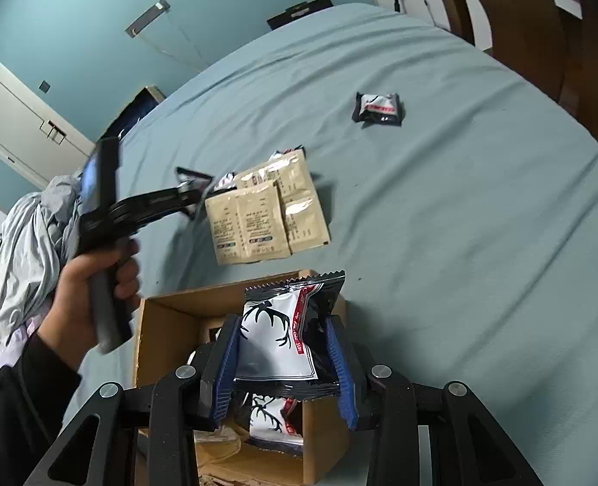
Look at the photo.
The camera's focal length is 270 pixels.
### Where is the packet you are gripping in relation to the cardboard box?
The packet is held between your gripper's jaws, above the open cardboard box.

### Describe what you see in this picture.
A gripper holds a black, white and red packet over an open cardboard box on a bed-like surface covered with a sheet, with more packets lying around and a person's hand holding a black device at the left.

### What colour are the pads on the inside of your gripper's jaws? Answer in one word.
Blue

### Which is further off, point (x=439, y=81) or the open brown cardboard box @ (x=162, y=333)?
point (x=439, y=81)

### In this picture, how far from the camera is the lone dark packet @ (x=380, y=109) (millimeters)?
267

